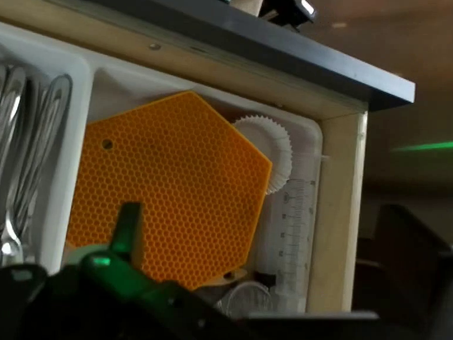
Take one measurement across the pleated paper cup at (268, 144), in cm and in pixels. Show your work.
Physical span ≈ 7.0 cm
Opposite edges: (254, 115), (286, 182)
Span in pixels = √((286 - 254)² + (182 - 115)²) = 74 px
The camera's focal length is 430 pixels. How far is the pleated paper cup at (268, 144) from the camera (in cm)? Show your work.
Depth = focal length × physical span / span in pixels = 430 × 7.0 / 74 = 40.7 cm
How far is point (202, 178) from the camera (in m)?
0.386
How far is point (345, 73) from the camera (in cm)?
35.2
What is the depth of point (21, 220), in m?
0.328
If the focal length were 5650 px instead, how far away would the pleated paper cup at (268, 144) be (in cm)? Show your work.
Depth = focal length × physical span / span in pixels = 5650 × 7.0 / 74 = 534.5 cm
